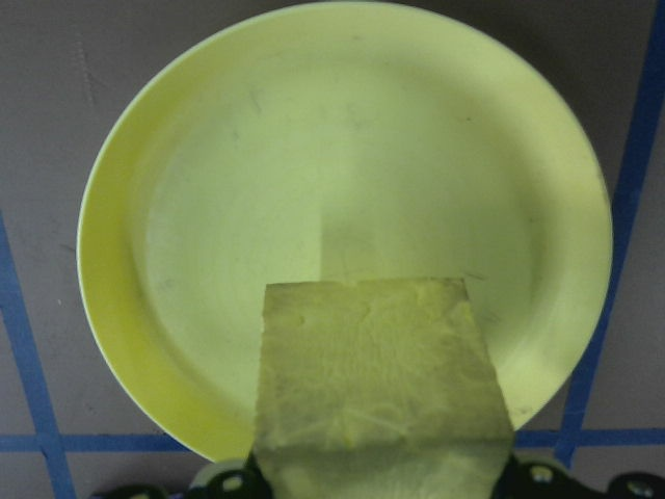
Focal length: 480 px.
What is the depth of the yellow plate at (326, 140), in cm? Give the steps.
True size ≈ 17.8 cm
Opposite edges: (78, 252), (605, 193)
Size in pixels = √((605 - 78)² + (252 - 193)²) = 530 px
Depth = focal length × true size / size in pixels = 480 × 17.8 / 530 = 16.1 cm
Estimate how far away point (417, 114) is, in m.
0.16
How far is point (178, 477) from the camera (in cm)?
22.5
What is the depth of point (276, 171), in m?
0.17
